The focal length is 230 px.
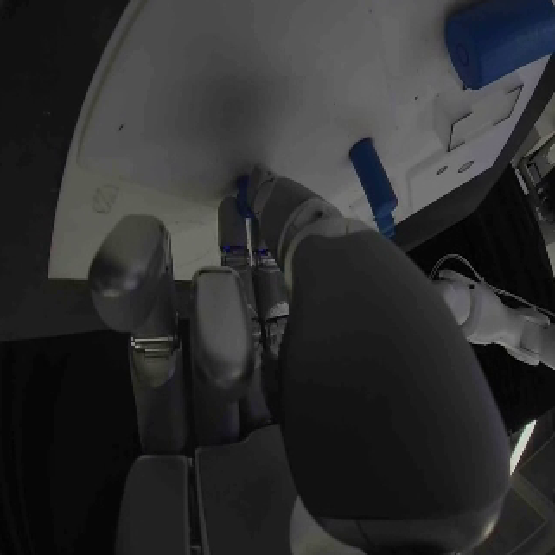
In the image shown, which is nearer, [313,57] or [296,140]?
[313,57]

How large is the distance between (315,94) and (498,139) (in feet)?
0.906

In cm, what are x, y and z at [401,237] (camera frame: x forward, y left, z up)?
(43.2, -25.4, 6.7)

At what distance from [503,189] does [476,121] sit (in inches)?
53.49

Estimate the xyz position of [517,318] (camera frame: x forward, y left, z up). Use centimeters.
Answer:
(38.1, -59.8, -8.3)

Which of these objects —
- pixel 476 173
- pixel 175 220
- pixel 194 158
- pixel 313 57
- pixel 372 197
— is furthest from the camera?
pixel 476 173

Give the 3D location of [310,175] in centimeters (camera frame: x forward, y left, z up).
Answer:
(13.7, -1.9, 5.0)

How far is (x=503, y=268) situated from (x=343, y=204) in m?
1.290

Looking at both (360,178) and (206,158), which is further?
(360,178)

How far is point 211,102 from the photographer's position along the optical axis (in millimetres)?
76

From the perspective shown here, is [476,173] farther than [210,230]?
Yes

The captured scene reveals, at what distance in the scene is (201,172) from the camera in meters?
0.104

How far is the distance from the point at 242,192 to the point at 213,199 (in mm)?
19

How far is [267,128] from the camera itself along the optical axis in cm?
9.6

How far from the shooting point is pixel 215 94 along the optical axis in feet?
0.242

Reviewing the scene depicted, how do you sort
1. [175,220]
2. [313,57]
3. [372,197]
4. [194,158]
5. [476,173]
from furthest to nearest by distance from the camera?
[476,173] → [175,220] → [372,197] → [194,158] → [313,57]

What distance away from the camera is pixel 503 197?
0.863m

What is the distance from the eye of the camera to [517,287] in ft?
2.676

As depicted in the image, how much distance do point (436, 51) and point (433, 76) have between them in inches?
0.69

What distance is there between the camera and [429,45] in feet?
0.271

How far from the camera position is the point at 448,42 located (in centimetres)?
7.4

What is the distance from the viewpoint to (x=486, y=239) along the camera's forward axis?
2.960 feet

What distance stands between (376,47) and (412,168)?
15.2 centimetres
